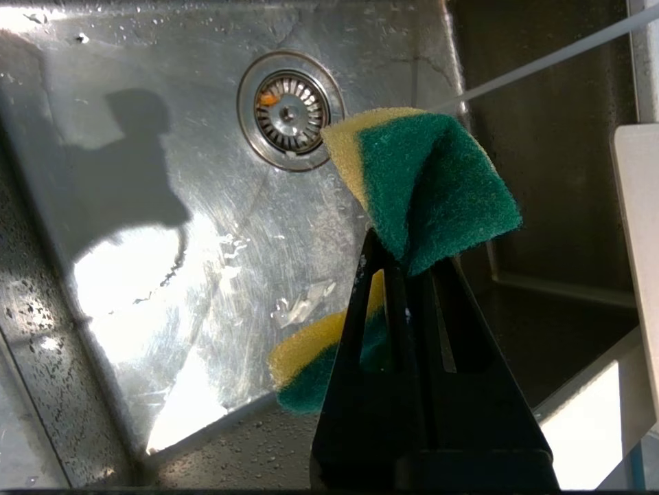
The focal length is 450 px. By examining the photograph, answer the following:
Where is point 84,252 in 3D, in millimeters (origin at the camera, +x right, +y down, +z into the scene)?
(-195, 4, 372)

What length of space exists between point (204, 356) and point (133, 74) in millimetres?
254

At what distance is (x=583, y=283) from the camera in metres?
0.50

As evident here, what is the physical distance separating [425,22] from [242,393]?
18.70 inches

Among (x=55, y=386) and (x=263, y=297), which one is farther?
(x=263, y=297)

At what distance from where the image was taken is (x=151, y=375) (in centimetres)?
39.9

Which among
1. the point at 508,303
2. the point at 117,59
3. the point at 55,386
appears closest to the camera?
the point at 55,386

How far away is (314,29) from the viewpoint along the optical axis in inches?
18.45

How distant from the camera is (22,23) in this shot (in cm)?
35.0

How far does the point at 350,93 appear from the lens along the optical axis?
1.622 feet

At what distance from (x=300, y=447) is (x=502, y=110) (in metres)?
0.44

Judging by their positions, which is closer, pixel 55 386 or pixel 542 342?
pixel 55 386

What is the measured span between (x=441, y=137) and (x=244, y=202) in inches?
13.40

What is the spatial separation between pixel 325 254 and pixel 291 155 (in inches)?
4.28

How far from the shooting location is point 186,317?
0.41m

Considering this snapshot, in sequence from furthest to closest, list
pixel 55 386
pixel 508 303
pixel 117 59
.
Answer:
pixel 508 303, pixel 117 59, pixel 55 386

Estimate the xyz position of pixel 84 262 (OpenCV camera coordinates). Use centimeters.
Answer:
(-19.5, 1.3, 37.2)

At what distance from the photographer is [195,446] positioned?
0.41 m

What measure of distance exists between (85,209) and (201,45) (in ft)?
0.59

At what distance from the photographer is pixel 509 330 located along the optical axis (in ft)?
1.56

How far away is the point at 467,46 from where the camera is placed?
1.777ft

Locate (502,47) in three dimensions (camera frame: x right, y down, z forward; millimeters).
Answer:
(201, -232, 504)
